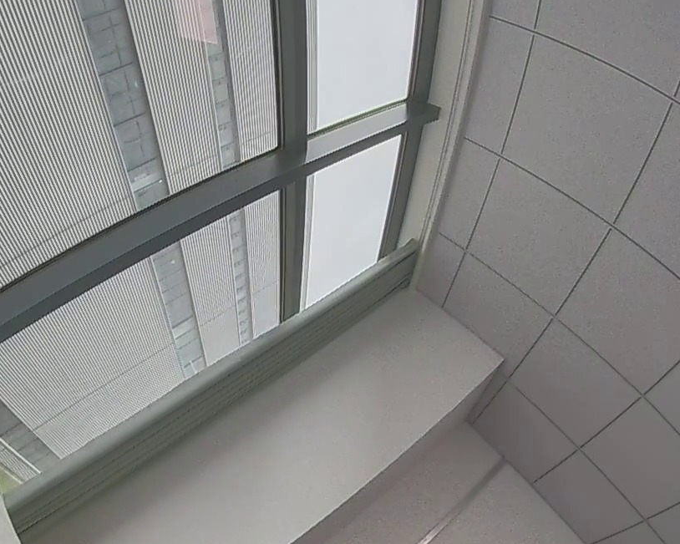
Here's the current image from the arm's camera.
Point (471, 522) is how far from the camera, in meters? 2.60 meters
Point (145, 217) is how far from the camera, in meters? 1.46 meters
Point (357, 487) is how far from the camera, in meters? 2.01 meters
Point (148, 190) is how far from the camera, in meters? 1.46 meters
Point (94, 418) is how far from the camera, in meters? 1.61 meters
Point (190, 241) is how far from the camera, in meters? 1.64 meters
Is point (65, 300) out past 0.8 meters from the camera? Yep
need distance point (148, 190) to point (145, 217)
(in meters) 0.10 meters
